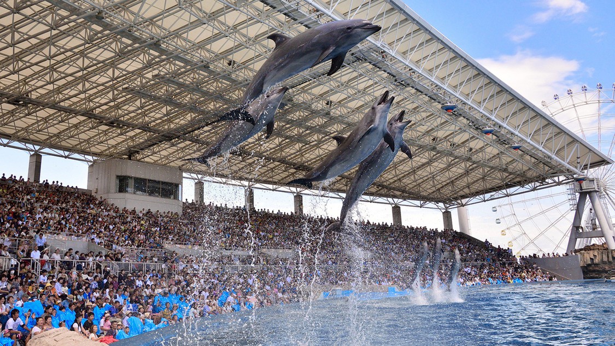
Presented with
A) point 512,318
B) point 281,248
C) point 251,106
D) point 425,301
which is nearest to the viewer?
point 251,106

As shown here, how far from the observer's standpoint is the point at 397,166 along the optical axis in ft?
125

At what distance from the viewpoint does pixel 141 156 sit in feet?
102

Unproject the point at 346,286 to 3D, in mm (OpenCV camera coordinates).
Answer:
(1914, 5606, 23828)

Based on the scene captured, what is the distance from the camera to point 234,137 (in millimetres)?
6473

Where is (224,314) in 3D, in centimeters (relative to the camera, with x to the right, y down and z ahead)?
(-256, 439, 1498)

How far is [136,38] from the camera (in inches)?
659

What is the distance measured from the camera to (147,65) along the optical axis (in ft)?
61.6

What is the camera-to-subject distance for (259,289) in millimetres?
19719

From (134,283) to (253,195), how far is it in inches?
926

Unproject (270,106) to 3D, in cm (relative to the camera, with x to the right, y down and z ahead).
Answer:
(-50, -89, 645)

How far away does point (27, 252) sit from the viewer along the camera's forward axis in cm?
1441

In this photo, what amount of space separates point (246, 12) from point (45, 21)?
636cm

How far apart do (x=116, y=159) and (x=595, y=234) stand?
34.9 m

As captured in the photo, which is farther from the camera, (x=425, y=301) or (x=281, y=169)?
(x=281, y=169)

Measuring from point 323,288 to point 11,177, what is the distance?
53.1 feet

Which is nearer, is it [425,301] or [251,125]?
[251,125]

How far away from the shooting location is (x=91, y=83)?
67.2 ft

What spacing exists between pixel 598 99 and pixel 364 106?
83.6 ft

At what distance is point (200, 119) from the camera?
2441cm

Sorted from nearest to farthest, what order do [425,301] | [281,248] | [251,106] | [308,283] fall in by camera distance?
[251,106] < [425,301] < [308,283] < [281,248]

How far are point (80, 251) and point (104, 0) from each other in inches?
369

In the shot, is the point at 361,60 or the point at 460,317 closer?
the point at 460,317
